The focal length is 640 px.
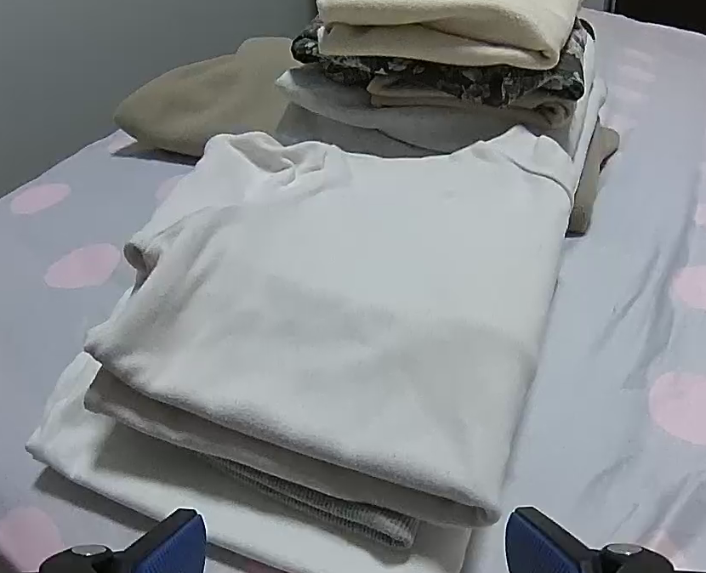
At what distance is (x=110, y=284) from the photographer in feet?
1.648

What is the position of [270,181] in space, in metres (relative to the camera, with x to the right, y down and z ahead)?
(-0.055, -0.071, 0.415)

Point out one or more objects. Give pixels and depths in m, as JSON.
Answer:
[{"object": "folded white garment", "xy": [346, 329], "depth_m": 0.310}, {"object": "olive-beige garment", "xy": [203, 99], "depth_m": 0.686}]

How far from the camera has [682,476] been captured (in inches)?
12.75

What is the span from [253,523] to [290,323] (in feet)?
0.339

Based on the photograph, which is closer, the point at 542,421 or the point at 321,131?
the point at 542,421

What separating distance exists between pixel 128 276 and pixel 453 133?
29.5 centimetres

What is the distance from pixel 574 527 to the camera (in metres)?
0.303

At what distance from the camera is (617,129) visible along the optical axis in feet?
2.504

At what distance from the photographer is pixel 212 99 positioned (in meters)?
0.686

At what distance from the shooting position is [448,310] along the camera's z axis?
313mm

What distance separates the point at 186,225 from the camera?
0.332 meters

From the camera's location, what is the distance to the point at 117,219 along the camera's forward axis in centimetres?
58.8

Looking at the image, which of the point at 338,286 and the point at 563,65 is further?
the point at 563,65

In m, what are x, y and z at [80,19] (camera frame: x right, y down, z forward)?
(-0.727, -0.742, 1.484)

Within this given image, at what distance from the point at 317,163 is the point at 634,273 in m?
0.272

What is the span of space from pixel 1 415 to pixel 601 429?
1.314 ft

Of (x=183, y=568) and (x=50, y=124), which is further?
(x=50, y=124)
